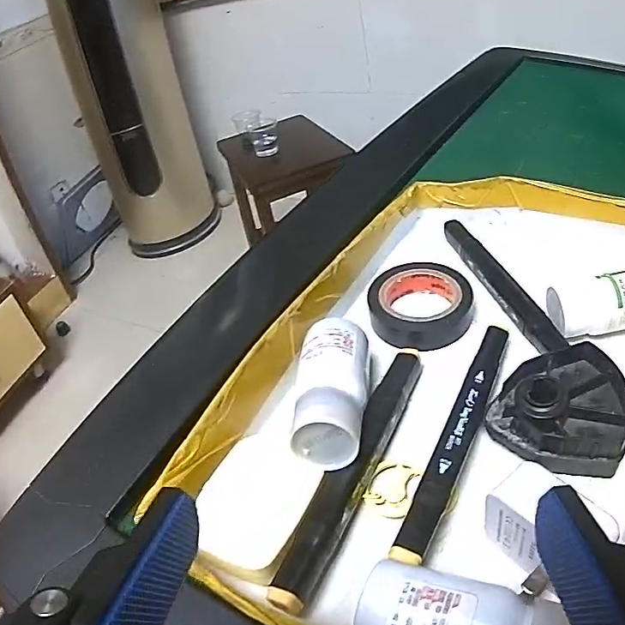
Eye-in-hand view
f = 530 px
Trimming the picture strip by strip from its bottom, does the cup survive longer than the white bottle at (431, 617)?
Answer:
yes
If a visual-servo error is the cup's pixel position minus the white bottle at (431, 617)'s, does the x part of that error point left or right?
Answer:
left
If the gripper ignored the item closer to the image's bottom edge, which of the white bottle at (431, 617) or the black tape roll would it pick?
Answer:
the black tape roll
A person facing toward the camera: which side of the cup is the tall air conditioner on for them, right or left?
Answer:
right
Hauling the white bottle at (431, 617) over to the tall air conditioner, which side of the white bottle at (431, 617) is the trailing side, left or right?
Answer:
right
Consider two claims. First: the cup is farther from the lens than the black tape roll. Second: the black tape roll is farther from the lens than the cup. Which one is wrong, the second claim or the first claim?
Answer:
the second claim
